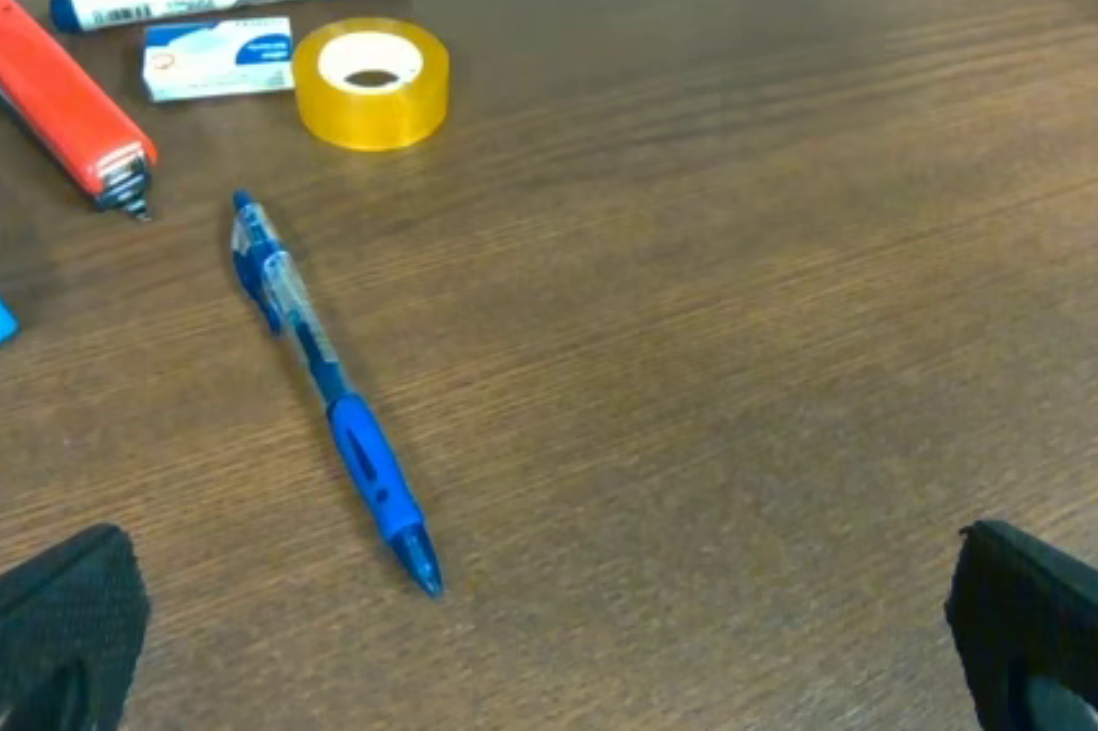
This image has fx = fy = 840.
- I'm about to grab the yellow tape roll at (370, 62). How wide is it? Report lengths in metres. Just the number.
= 0.053
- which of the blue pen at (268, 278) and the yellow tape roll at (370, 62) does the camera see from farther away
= yellow tape roll
